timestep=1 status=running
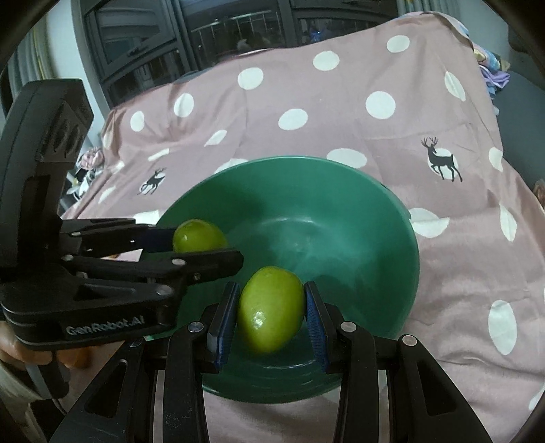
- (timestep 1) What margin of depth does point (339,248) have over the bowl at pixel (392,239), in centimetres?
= 6.1
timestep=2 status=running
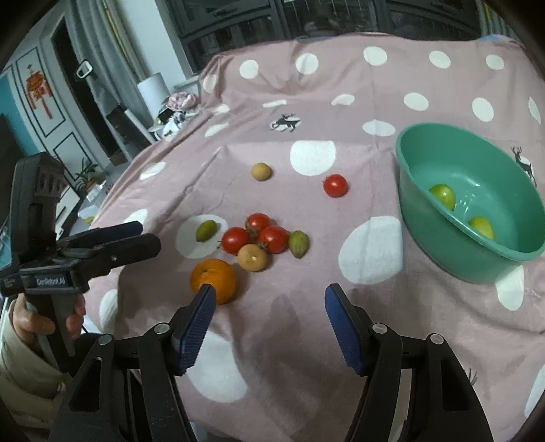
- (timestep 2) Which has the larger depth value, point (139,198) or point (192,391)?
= point (139,198)
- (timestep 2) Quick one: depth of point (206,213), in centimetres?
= 27.8
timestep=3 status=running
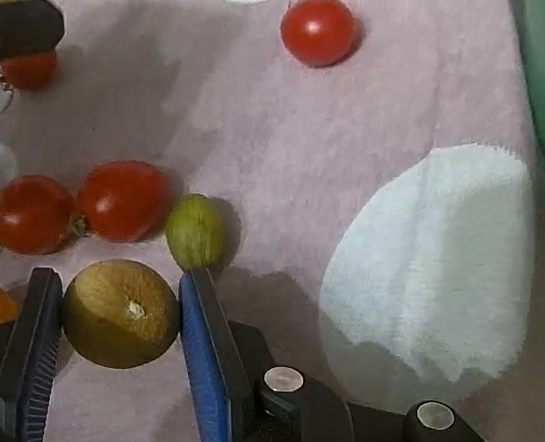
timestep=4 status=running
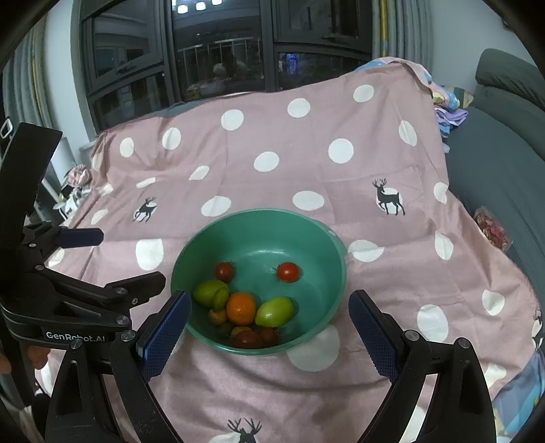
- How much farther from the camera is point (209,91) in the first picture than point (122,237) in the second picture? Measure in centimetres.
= 26.1
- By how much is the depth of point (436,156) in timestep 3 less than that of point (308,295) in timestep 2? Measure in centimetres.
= 2.5
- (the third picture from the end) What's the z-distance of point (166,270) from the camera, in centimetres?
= 22.3
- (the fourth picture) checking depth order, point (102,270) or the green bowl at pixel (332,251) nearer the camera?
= green bowl at pixel (332,251)
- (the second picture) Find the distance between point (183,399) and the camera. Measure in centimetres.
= 13.2
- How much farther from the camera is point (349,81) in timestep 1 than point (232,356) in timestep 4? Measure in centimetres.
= 14.2
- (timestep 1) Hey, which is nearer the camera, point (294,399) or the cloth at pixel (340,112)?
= point (294,399)
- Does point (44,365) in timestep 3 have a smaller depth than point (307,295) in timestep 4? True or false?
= true
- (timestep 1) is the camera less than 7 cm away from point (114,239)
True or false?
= false
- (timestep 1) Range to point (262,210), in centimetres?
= 23.5
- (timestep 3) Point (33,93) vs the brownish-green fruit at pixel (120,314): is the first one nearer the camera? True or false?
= false
